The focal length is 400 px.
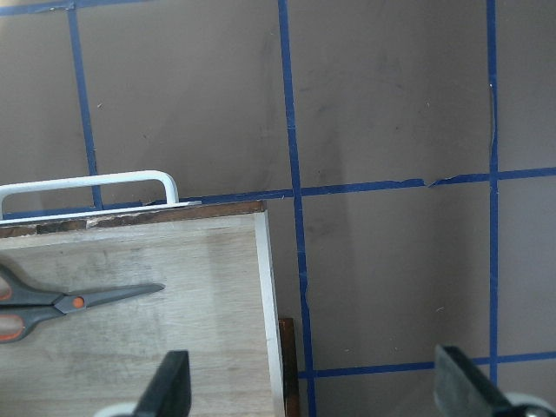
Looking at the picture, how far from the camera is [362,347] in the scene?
0.512 metres

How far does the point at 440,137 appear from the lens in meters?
0.473

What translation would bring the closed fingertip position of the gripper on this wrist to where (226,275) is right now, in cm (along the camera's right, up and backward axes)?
(-6.2, -0.5, -22.2)

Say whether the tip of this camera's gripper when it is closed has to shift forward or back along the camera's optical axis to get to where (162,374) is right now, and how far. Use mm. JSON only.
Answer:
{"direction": "back", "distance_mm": 34}

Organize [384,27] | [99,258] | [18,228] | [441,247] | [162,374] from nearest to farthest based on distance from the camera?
[162,374]
[18,228]
[99,258]
[384,27]
[441,247]

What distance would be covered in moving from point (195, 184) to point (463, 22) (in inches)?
14.14

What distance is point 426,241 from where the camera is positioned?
0.491m

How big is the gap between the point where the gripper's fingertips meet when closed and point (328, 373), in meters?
0.391

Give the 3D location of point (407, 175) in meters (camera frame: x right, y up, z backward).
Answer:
(0.152, 0.042, -0.480)

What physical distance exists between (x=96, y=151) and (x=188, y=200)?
0.124 m

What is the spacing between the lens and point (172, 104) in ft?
1.549

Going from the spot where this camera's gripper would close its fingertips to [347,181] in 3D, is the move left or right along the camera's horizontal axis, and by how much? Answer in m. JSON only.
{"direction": "right", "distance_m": 0.069}

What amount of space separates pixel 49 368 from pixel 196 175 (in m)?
0.250

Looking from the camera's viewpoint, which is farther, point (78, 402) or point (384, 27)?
point (384, 27)

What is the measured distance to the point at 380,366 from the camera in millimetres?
515

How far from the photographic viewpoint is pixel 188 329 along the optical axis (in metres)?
0.386

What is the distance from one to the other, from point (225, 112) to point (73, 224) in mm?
216

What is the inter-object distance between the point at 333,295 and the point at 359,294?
0.032 metres

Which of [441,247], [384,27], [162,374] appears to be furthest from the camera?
[441,247]

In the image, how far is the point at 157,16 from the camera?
458 millimetres

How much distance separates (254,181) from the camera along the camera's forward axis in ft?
1.587

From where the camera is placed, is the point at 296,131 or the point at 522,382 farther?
the point at 522,382

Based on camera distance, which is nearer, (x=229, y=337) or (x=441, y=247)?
(x=229, y=337)

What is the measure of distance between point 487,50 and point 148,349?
1.597 feet

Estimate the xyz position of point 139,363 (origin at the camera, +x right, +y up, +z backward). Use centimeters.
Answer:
(-13.4, -14.8, -38.8)

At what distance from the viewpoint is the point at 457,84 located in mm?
464

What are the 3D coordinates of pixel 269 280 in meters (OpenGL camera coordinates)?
(-0.008, -0.059, -0.338)
